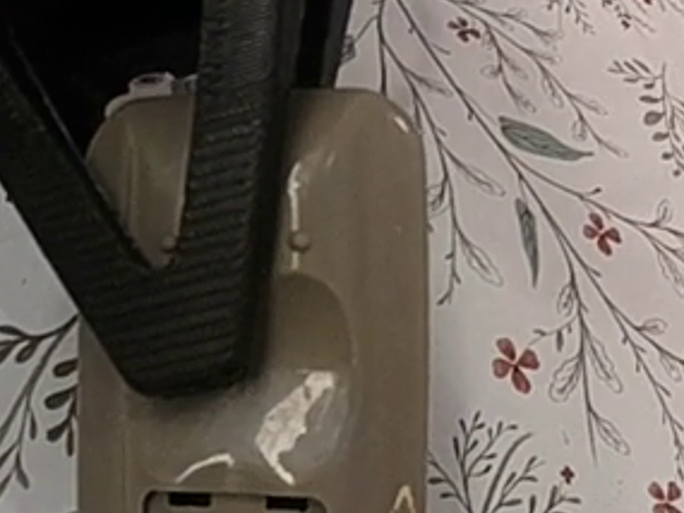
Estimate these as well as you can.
Q1. nearer the camera? the point at x=56, y=303 or the point at x=637, y=8
Answer in JSON.
A1. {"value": "point at x=56, y=303"}

Q2. nearer the camera? the point at x=524, y=171 or the point at x=306, y=288
Answer in JSON.
A2. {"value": "point at x=306, y=288"}

Q3. nearer the camera? the point at x=94, y=92 or the point at x=49, y=387
Answer in JSON.
A3. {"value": "point at x=94, y=92"}

